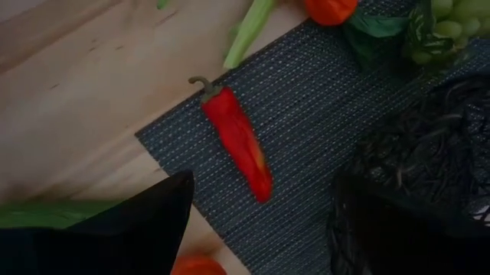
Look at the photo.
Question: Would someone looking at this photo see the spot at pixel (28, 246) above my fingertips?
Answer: No.

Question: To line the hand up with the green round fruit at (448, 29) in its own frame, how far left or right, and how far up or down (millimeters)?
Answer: 161 mm right, then 73 mm up.

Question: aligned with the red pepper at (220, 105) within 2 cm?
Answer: No.

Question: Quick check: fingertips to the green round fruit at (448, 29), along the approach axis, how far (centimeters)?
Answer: 13.2 cm.

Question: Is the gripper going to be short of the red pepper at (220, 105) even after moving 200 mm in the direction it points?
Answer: No.

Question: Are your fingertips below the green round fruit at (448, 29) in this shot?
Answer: Yes.

